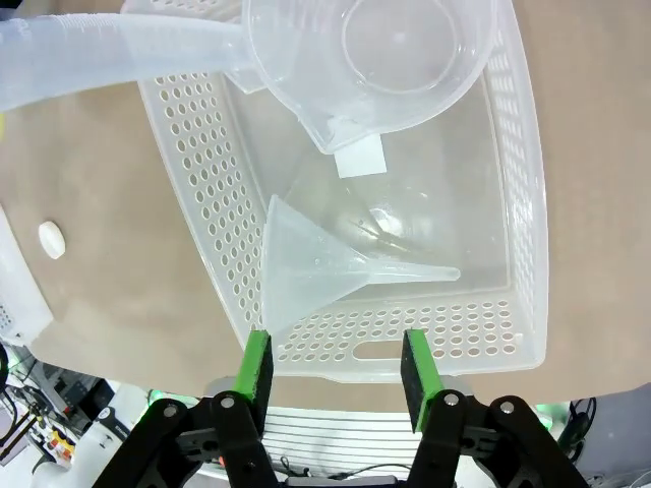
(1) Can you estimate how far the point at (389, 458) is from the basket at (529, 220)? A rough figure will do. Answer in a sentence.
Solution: The actual distance between the basket at (529, 220) and the point at (389, 458) is close to 62 cm.
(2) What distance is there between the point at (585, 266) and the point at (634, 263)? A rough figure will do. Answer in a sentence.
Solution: The 3D distance between the point at (585, 266) and the point at (634, 263) comes to 5 cm.
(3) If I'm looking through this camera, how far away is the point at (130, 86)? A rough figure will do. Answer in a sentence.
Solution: From where the picture was taken, the point at (130, 86) is about 28 cm away.
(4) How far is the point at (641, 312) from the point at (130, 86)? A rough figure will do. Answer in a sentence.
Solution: The vector from the point at (641, 312) to the point at (130, 86) has a length of 50 cm.
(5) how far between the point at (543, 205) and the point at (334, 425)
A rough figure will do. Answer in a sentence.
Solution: The actual distance between the point at (543, 205) and the point at (334, 425) is close to 59 cm.
